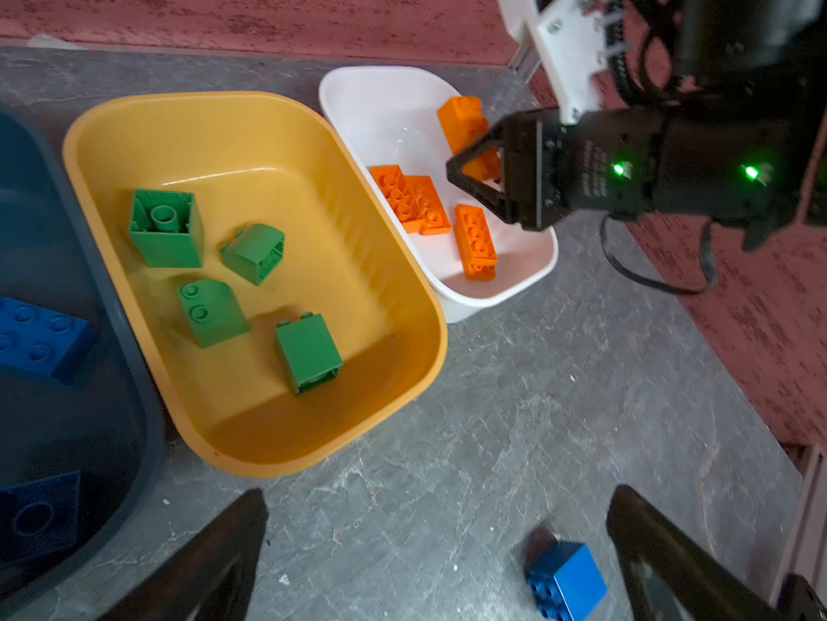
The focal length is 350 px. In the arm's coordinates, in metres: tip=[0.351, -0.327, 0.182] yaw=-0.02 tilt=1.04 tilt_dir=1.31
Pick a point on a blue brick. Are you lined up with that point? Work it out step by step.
Blue brick: at (32, 512)
Spot straight below the gripper: (332, 520)
Gap right in the picture ≈ -0.141 m
Gap up in the picture ≈ 0.003 m
Picture right, in the arm's axes = (cos(yaw), sin(yaw)) = (cos(-0.02), sin(-0.02)) = (1.000, -0.020)
Picture up, in the arm's axes = (-sin(yaw), cos(yaw)) = (0.020, 1.000)
Move = gap right × picture right + gap up × picture up = -0.141 × (1.000, -0.020) + 0.003 × (0.020, 1.000) = (-0.141, 0.006) m
New position = tip + move = (0.351, -0.327) + (-0.141, 0.006) = (0.210, -0.321) m
Distance to move = √((-0.141)² + 0.006²) = 0.141 m
Lined up (within 0.02 m)? 0.141 ≥ 0.02, so no
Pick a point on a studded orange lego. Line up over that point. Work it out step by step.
Studded orange lego: at (459, 115)
Spot straight below the gripper: (332, 520)
Gap right in the picture ≈ 0.039 m
Gap up in the picture ≈ 0.249 m
Picture right, in the arm's axes = (cos(yaw), sin(yaw)) = (cos(-0.02), sin(-0.02)) = (1.000, -0.020)
Picture up, in the arm's axes = (-sin(yaw), cos(yaw)) = (0.020, 1.000)
Move = gap right × picture right + gap up × picture up = 0.039 × (1.000, -0.020) + 0.249 × (0.020, 1.000) = (0.044, 0.248) m
New position = tip + move = (0.351, -0.327) + (0.044, 0.248) = (0.395, -0.079) m
Distance to move = √(0.044² + 0.248²) = 0.252 m
Lined up before moving (within 0.02 m)? 0.252 ≥ 0.02, so no
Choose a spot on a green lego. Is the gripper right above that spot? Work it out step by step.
Green lego: at (311, 360)
Spot straight below the gripper: (332, 520)
Gap right in the picture ≈ -0.032 m
Gap up in the picture ≈ 0.085 m
Picture right, in the arm's axes = (cos(yaw), sin(yaw)) = (cos(-0.02), sin(-0.02)) = (1.000, -0.020)
Picture up, in the arm's axes = (-sin(yaw), cos(yaw)) = (0.020, 1.000)
Move = gap right × picture right + gap up × picture up = -0.032 × (1.000, -0.020) + 0.085 × (0.020, 1.000) = (-0.030, 0.086) m
New position = tip + move = (0.351, -0.327) + (-0.030, 0.086) = (0.321, -0.241) m
Distance to move = √((-0.030)² + 0.086²) = 0.091 m
Lined up (within 0.02 m)? 0.091 ≥ 0.02, so no
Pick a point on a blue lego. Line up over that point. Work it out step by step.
Blue lego: at (566, 583)
Spot straight below the gripper: (332, 520)
Gap right in the picture ≈ 0.160 m
Gap up in the picture ≈ -0.036 m
Picture right, in the arm's axes = (cos(yaw), sin(yaw)) = (cos(-0.02), sin(-0.02)) = (1.000, -0.020)
Picture up, in the arm's axes = (-sin(yaw), cos(yaw)) = (0.020, 1.000)
Move = gap right × picture right + gap up × picture up = 0.160 × (1.000, -0.020) + (-0.036) × (0.020, 1.000) = (0.159, -0.039) m
New position = tip + move = (0.351, -0.327) + (0.159, -0.039) = (0.510, -0.366) m
Distance to move = √(0.159² + (-0.039)²) = 0.164 m
Lined up before moving (within 0.02 m)? 0.164 ≥ 0.02, so no
